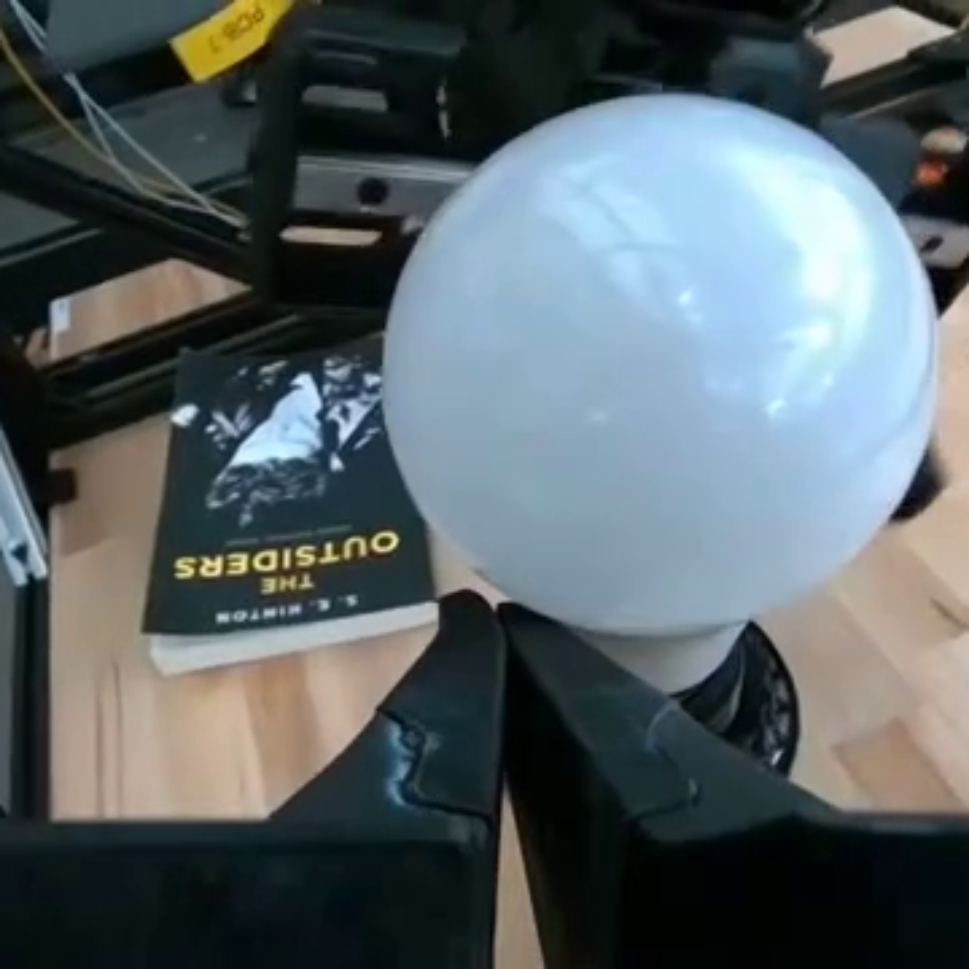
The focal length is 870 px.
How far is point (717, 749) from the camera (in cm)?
6.8
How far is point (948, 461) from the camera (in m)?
0.42
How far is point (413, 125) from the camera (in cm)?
16.0
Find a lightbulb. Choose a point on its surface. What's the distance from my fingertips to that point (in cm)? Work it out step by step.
Where the fingertips would meet: pixel (506, 638), depth ≈ 10.9 cm
Lightbulb: pixel (663, 321), depth ≈ 8.2 cm
Forward = object depth − fingertip depth = 8.2 − 10.9 = -2.7 cm
Right of the fingertips ≈ 1.2 cm
Down from the fingertips ≈ -3.4 cm
Straight-line distance = √(forward² + right² + down²) = √((-2.7)² + 1.2² + (-3.4)²) = 4.5 cm
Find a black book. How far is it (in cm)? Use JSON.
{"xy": [292, 569], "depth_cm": 43.0}
